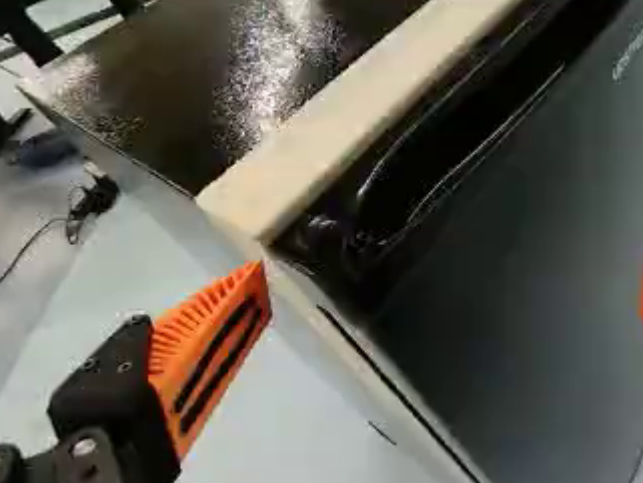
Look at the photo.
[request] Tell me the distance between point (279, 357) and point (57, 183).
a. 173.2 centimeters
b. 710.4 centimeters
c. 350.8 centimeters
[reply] a
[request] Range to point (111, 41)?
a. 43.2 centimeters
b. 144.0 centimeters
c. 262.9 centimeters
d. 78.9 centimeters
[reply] a
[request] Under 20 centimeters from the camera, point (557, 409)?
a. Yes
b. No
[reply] b
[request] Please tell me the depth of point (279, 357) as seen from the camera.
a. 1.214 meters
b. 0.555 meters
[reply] a
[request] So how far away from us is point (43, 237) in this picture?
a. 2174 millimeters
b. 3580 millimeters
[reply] a
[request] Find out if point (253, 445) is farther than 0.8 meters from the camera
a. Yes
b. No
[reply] a
